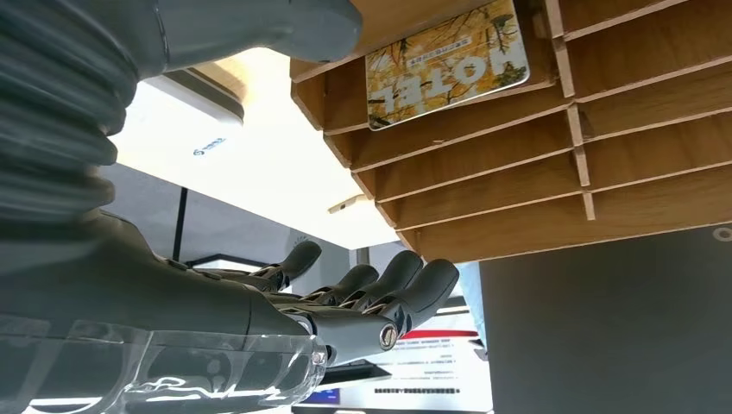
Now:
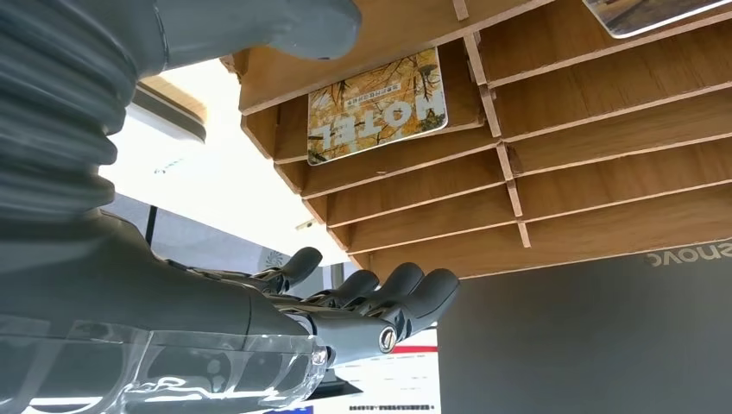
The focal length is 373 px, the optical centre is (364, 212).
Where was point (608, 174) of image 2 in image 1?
[690, 137]
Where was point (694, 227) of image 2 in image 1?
out of view
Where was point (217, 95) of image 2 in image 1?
[256, 71]
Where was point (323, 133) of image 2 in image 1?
[384, 95]
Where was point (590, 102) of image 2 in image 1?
[682, 52]
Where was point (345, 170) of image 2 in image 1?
[401, 139]
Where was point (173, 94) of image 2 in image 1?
[211, 72]
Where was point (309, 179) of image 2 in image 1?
[361, 151]
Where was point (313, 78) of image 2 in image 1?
[370, 39]
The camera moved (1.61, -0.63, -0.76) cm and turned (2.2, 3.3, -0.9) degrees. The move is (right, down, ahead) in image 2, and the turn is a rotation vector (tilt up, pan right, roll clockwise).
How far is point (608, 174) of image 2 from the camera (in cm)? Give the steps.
In image 1: (690, 137)
Lens distortion: small
Corrected for the turn = (690, 137) rotated by (-2.2, -3.3, 0.9) degrees = (653, 160)
Disparity in x = 653 - 608 = 45 px
Pixels from centre = 653 - 364 = 289 px
Depth = (focal length * move right - pixels from centre * move ahead) / disparity = (373 * 1.61 - 289 * (-0.76)) / 45 = (600.53 - (-219.64)) / 45 = 820.17 / 45 = 18.2 cm
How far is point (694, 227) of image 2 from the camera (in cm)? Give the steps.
In image 1: out of view, so can't triangulate
Estimated depth: about 18.0 cm
